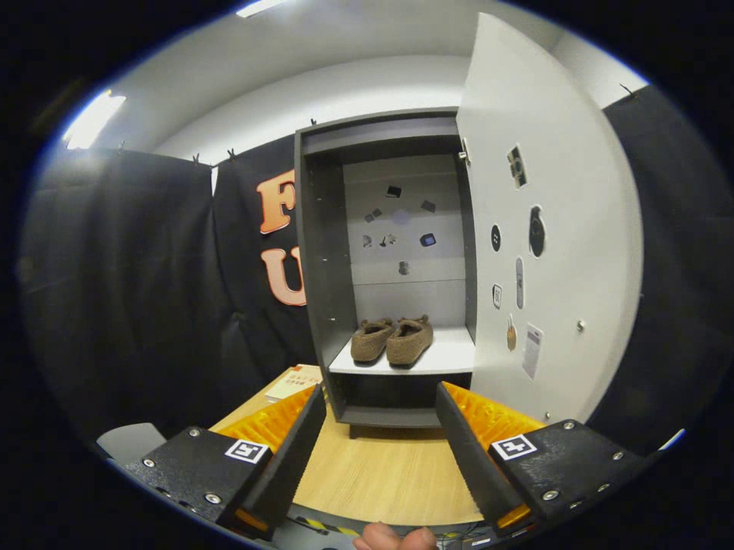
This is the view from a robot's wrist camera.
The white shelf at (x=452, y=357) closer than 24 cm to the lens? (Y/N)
N
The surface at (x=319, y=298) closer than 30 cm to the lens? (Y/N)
N
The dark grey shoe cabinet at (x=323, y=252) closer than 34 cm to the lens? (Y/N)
N
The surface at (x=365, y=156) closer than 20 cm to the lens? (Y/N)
N
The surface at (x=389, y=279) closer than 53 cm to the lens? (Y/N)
N
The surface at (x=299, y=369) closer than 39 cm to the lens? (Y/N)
N
